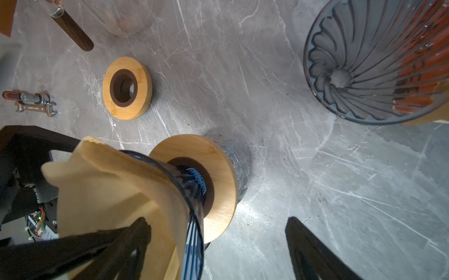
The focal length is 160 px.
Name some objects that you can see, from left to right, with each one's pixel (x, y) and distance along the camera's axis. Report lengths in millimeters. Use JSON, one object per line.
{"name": "metal wrench", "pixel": [47, 109], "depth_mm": 359}
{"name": "wooden ring", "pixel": [127, 89], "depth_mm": 292}
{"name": "round wooden stand", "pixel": [220, 204], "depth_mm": 141}
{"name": "textured glass cup", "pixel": [238, 159], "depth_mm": 242}

